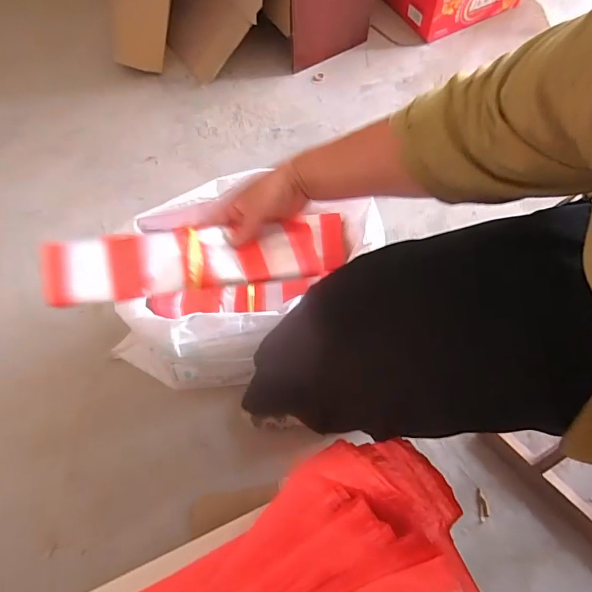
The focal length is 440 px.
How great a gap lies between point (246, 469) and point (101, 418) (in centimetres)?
27.6

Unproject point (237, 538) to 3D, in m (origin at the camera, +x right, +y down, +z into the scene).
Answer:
(-0.045, 0.186, 0.340)

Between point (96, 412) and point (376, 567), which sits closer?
point (376, 567)

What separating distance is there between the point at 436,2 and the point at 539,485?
1.124 m

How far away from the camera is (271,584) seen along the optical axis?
30.5 centimetres

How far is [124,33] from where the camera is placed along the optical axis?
3.764 feet

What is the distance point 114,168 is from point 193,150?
189mm

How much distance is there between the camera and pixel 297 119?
1.118 metres

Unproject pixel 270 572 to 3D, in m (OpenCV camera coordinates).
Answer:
(-0.018, 0.195, 0.311)

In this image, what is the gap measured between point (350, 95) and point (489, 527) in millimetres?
1004

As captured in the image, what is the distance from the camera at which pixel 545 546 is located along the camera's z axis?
0.713 meters

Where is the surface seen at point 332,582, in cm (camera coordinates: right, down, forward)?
(2.5, 19.4, 30.0)

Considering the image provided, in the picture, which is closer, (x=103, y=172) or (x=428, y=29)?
(x=103, y=172)

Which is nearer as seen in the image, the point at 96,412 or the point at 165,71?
the point at 96,412

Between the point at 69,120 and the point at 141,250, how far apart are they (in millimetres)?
835

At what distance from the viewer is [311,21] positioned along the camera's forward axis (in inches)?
43.34

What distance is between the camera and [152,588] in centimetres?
33.4

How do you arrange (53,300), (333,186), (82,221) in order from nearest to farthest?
1. (53,300)
2. (333,186)
3. (82,221)

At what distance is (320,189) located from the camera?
1.692 ft

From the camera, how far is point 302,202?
534mm

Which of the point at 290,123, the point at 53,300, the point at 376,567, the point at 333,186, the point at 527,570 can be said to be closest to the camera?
the point at 376,567

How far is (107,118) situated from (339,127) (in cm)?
57.5

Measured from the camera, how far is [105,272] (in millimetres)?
469
